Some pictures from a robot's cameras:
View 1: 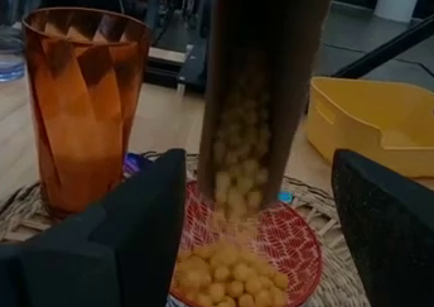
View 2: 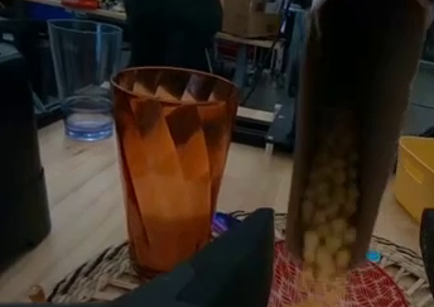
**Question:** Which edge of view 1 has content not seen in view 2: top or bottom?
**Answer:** bottom

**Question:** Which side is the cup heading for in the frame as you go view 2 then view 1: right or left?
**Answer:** left

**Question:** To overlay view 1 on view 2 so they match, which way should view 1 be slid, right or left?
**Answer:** right

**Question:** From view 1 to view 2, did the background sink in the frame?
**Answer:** yes

